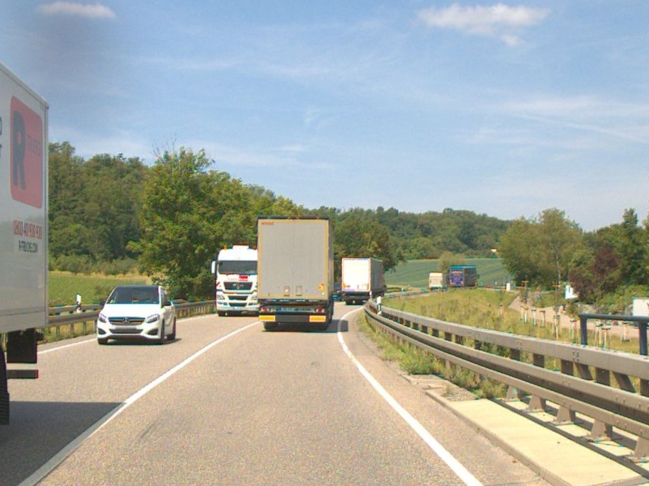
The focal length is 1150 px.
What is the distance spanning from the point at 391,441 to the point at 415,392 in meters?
5.79

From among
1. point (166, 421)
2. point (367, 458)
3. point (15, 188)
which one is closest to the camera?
point (367, 458)

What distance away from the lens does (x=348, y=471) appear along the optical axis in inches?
392

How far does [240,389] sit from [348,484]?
871 centimetres

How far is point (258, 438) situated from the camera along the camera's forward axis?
11789 millimetres

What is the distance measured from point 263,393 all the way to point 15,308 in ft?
20.3

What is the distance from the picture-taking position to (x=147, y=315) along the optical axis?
31.1 metres

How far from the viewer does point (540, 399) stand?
13.6 meters

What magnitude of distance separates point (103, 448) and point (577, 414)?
16.3 ft

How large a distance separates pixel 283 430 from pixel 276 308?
27.5 m

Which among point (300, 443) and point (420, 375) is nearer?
point (300, 443)

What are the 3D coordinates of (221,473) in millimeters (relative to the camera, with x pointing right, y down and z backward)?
(-879, 1877, -9687)

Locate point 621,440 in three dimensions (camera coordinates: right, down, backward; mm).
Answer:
(2770, 1762, -10783)

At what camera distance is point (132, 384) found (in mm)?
18089

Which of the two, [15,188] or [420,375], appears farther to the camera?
[420,375]

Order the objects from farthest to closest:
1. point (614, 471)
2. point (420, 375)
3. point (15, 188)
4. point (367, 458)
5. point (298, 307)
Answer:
point (298, 307) > point (420, 375) > point (15, 188) > point (367, 458) > point (614, 471)

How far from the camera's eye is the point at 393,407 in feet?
50.1

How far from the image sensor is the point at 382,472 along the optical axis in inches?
389

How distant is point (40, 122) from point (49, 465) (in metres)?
4.26

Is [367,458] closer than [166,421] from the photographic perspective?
Yes

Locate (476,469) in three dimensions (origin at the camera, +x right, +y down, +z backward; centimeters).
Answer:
(135, 192, -1019)

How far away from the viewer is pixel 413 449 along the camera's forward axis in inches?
444

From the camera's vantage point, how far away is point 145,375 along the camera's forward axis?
19.9 m
